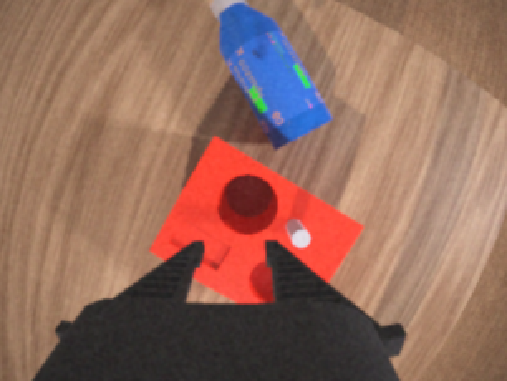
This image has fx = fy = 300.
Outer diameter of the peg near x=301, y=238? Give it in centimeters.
1.0
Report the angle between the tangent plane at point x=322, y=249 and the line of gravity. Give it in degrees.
90
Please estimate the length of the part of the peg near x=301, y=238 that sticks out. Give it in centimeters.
3.4
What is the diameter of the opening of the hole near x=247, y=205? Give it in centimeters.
4.1
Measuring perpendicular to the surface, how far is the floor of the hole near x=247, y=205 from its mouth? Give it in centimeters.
6.8
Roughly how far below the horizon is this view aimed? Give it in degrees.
85
